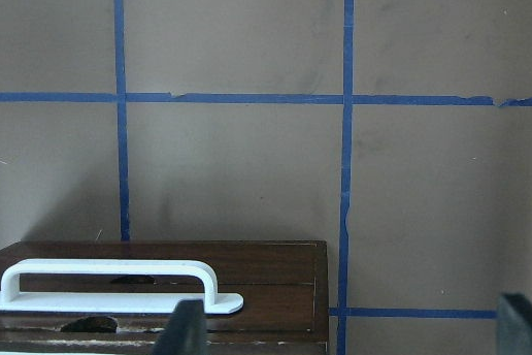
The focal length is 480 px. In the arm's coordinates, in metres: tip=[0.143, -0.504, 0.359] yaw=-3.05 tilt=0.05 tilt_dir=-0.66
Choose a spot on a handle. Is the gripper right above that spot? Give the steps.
Handle: at (8, 298)
Where the gripper would land: (335, 163)
Error right in the image ≈ -0.260 m
Error up in the image ≈ -0.082 m
Image right, in the arm's axes = (cos(yaw), sin(yaw)) = (cos(-3.05), sin(-3.05)) = (-0.996, -0.091)
Image up, in the arm's axes = (-sin(yaw), cos(yaw)) = (0.091, -0.996)
Move = error right * image right + error up * image up = -0.260 * (-0.996, -0.091) + (-0.082) * (0.091, -0.996) = (0.251, 0.105) m
Target = tip + move = (0.143, -0.504) + (0.251, 0.105) = (0.394, -0.399) m
Distance to move = sqrt(0.251^2 + 0.105^2) = 0.272 m
Lined up (within 0.02 m)? 0.272 >= 0.02, so no
